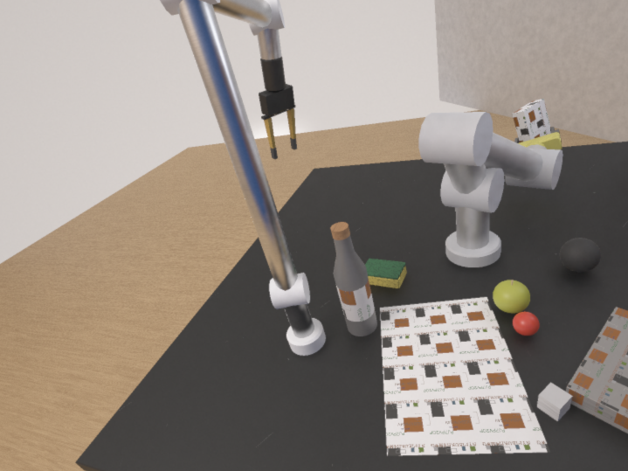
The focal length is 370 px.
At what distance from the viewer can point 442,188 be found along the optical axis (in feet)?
2.440

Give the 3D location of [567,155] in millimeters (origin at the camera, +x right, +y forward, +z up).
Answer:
(786, 1114, 249)

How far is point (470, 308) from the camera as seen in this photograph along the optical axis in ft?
2.263

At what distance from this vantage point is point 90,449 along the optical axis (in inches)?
24.92

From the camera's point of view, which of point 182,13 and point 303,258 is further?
point 303,258

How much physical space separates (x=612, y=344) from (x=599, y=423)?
122mm

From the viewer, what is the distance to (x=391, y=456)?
501 mm

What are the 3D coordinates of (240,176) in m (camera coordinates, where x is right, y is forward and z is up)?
(-0.105, 0.534, 0.085)

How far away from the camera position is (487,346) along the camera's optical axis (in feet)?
2.003

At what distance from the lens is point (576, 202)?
89.7 centimetres

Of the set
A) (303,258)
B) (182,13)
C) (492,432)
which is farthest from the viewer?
(303,258)

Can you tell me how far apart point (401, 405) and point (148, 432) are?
43.5 cm

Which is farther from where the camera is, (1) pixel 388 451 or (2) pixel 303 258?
(2) pixel 303 258

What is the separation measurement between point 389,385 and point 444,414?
0.309 feet

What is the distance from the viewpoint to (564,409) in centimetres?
48.2

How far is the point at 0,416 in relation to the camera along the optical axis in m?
1.989

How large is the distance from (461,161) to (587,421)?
41.8 centimetres

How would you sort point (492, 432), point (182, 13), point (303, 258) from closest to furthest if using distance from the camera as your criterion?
point (182, 13) → point (492, 432) → point (303, 258)

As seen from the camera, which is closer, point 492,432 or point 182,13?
point 182,13

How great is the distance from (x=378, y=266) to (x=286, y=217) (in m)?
0.473

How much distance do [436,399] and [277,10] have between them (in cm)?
70.5

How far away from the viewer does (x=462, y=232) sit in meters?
0.777

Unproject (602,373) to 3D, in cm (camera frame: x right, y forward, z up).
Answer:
(40.3, 49.3, -19.3)
